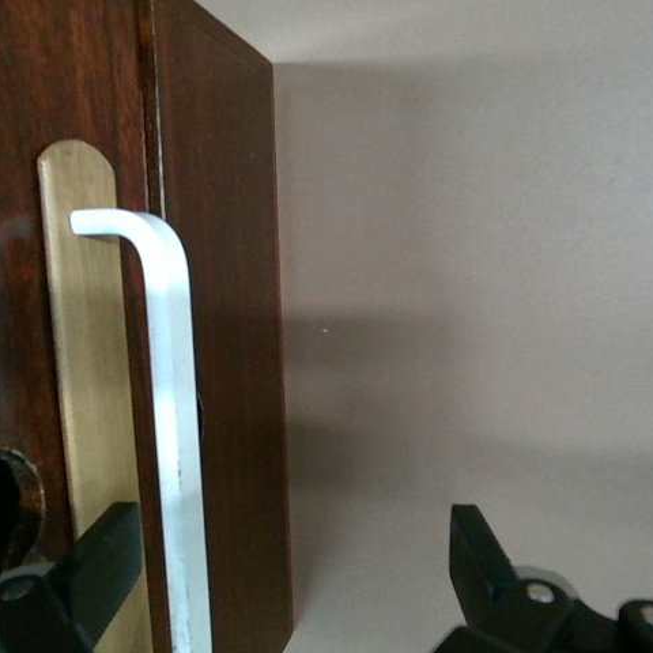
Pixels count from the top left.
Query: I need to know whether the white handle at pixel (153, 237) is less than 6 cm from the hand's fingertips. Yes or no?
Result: no
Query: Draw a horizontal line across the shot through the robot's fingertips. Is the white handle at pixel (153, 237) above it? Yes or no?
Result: yes
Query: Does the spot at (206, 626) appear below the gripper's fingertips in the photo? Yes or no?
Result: yes
